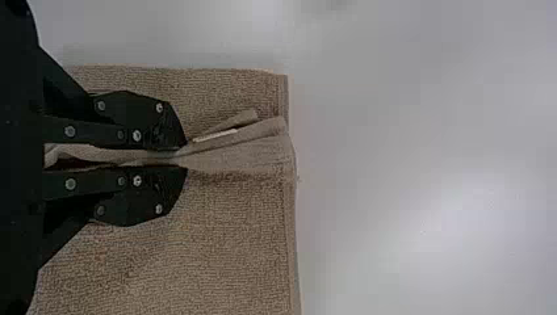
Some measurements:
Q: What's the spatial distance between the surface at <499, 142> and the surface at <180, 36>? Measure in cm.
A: 33.0 cm
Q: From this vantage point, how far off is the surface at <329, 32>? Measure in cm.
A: 25.6 cm
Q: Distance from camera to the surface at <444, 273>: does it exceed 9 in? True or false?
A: true
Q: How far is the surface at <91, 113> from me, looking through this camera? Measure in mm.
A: 132 mm
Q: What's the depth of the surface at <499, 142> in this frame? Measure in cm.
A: 29.9 cm
